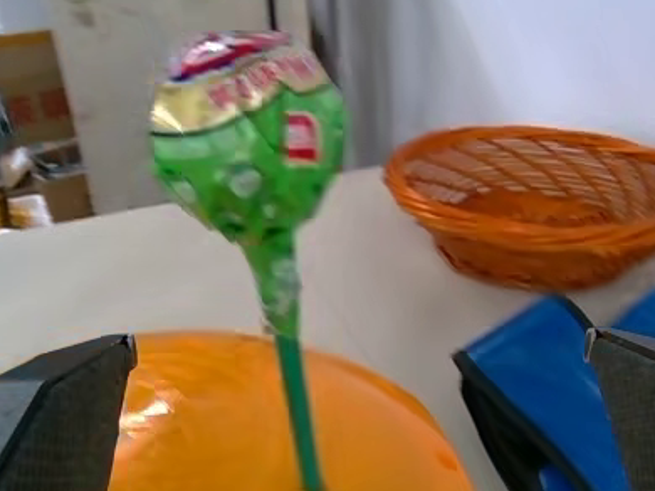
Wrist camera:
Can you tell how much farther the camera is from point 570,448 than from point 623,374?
About 22.1 cm
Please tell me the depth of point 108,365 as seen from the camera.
About 9.1 cm
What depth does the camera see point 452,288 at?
About 53.3 cm
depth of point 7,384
About 7.6 cm
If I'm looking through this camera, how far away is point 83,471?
About 8.0 cm
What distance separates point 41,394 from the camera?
About 7.3 cm
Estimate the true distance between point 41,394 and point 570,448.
About 29.4 cm
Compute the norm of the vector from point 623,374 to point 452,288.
About 44.6 cm
